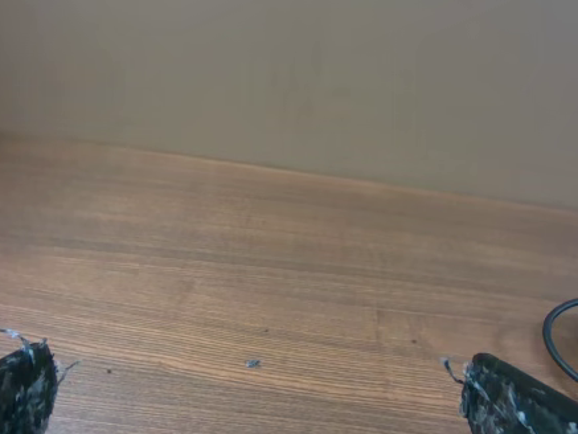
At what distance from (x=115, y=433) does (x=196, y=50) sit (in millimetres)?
469

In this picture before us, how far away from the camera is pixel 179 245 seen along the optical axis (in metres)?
0.428

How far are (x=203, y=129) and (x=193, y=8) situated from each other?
0.157 m

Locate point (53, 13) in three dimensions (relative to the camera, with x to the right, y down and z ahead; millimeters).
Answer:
(-311, -269, 548)

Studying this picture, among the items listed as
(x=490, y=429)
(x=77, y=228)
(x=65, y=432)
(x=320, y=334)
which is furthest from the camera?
(x=77, y=228)

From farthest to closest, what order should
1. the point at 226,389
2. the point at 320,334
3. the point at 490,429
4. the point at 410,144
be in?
1. the point at 410,144
2. the point at 320,334
3. the point at 226,389
4. the point at 490,429

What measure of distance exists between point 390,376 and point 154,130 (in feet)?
1.545

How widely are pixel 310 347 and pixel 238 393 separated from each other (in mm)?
70

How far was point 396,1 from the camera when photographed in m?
0.525

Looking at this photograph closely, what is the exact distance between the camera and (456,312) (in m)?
0.396

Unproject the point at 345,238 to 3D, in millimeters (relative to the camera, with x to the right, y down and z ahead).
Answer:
(62, 24, 481)

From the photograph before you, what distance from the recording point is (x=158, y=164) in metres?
0.589

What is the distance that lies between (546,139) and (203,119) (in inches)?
18.59

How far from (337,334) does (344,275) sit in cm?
8.1

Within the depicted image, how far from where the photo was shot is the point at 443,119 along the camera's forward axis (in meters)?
0.589

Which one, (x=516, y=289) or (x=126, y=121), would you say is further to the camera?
(x=126, y=121)

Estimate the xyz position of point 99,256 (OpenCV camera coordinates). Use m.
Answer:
(-0.179, 0.037, 0.395)

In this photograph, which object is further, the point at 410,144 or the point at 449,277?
the point at 410,144

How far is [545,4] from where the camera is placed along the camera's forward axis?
1.700ft

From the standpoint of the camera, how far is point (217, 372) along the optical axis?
0.986 ft

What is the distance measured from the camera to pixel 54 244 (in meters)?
0.402

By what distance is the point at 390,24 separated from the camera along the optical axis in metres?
0.537

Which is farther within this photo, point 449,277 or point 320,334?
point 449,277
